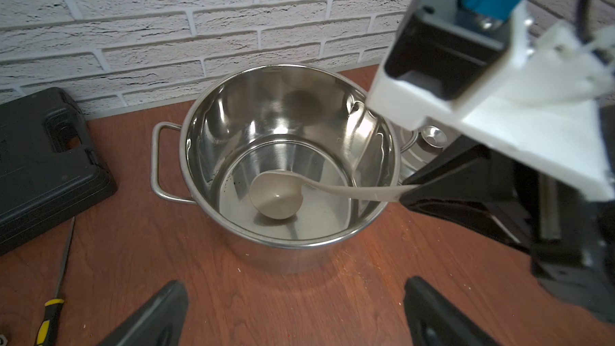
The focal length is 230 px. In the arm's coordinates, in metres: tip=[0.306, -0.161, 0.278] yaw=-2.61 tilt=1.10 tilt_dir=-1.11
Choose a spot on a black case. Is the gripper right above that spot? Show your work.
Black case: pixel (43, 177)
Spot straight below the gripper: (273, 317)
Offset right in the image ≈ -0.339 m
Offset up in the image ≈ 0.155 m
Image right, in the arm's axes = (cos(yaw), sin(yaw)) = (cos(-2.61), sin(-2.61)) = (-0.862, -0.507)
Image up, in the arm's axes = (-sin(yaw), cos(yaw)) = (0.507, -0.862)
Move = offset right × image right + offset up × image up = -0.339 × (-0.862, -0.507) + 0.155 × (0.507, -0.862) = (0.371, 0.038) m
Goal = tip + move = (0.306, -0.161) + (0.371, 0.038) = (0.677, -0.123) m
Length of the move = √(0.371² + 0.038²) = 0.373 m
Lined up (within 0.02 m)? 0.373 ≥ 0.02, so no
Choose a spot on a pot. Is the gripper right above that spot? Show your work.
Pot: pixel (287, 117)
Spot straight below the gripper: (273, 317)
Offset right in the image ≈ 0.006 m
Offset up in the image ≈ 0.281 m
Image right, in the arm's axes = (cos(yaw), sin(yaw)) = (cos(-2.61), sin(-2.61)) = (-0.862, -0.507)
Image up, in the arm's axes = (-sin(yaw), cos(yaw)) = (0.507, -0.862)
Move = offset right × image right + offset up × image up = 0.006 × (-0.862, -0.507) + 0.281 × (0.507, -0.862) = (0.137, -0.245) m
Goal = tip + move = (0.306, -0.161) + (0.137, -0.245) = (0.443, -0.406) m
Length of the move = √(0.137² + (-0.245)²) = 0.281 m
Lined up (within 0.02 m)? 0.281 ≥ 0.02, so no
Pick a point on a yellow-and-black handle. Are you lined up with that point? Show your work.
Yellow-and-black handle: pixel (46, 339)
Spot straight below the gripper: (273, 317)
Offset right in the image ≈ -0.272 m
Offset up in the image ≈ -0.021 m
Image right, in the arm's axes = (cos(yaw), sin(yaw)) = (cos(-2.61), sin(-2.61)) = (-0.862, -0.507)
Image up, in the arm's axes = (-sin(yaw), cos(yaw)) = (0.507, -0.862)
Move = offset right × image right + offset up × image up = -0.272 × (-0.862, -0.507) + (-0.021) × (0.507, -0.862) = (0.224, 0.156) m
Goal = tip + move = (0.306, -0.161) + (0.224, 0.156) = (0.530, -0.005) m
Length of the move = √(0.224² + 0.156²) = 0.273 m
Lined up (within 0.02 m)? 0.273 ≥ 0.02, so no
